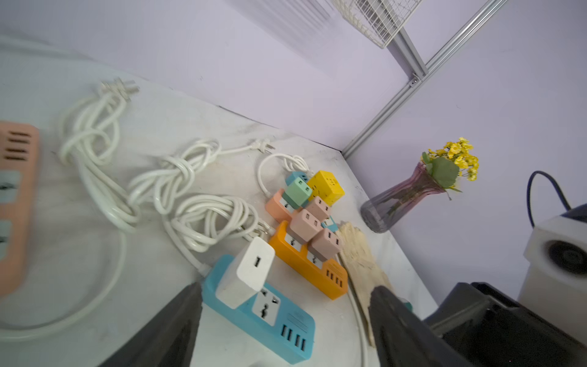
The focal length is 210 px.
lateral correction for the white plug: left: 5 cm
the white plug forward offset from the gripper tips along the approach axis: 8 cm
